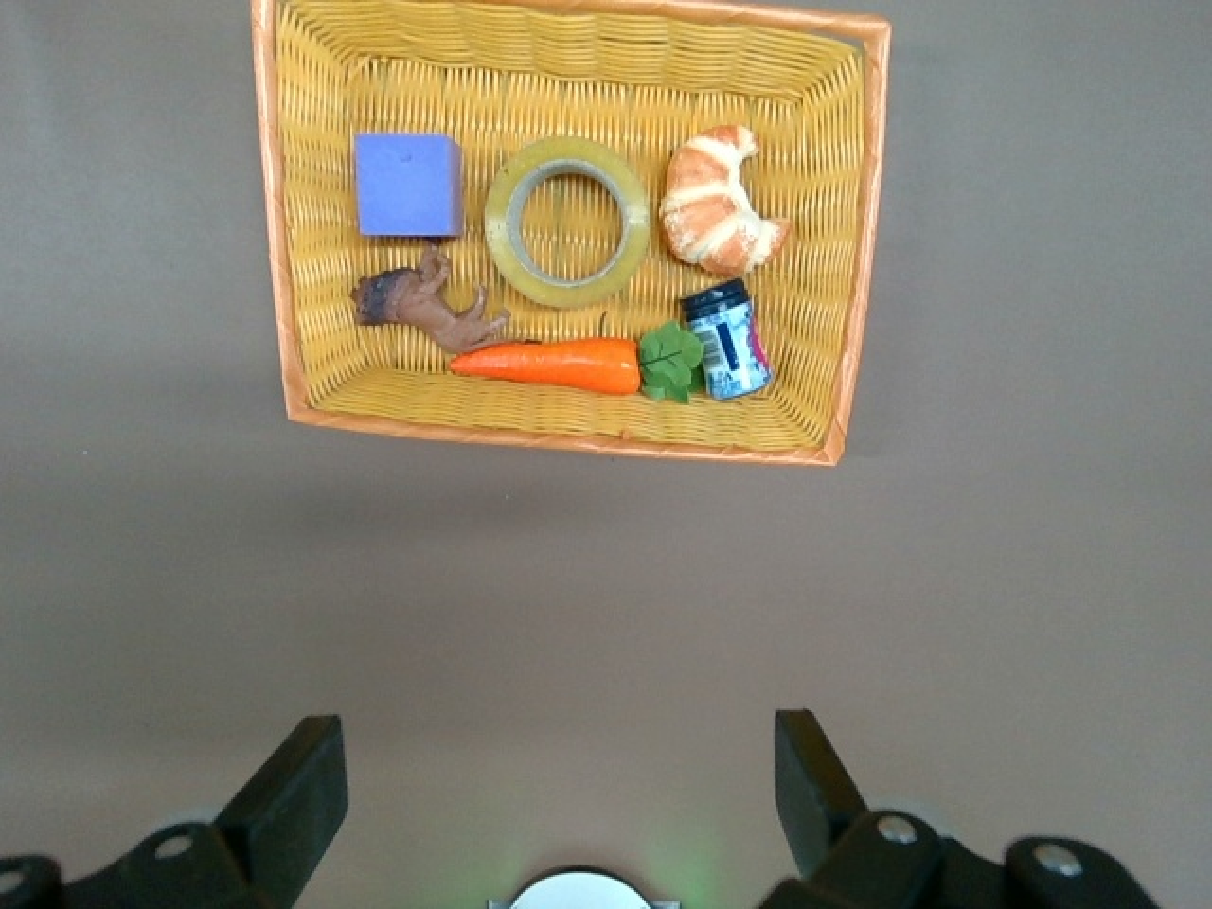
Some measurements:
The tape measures 11.1cm across.
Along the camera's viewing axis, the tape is 48.5cm out.
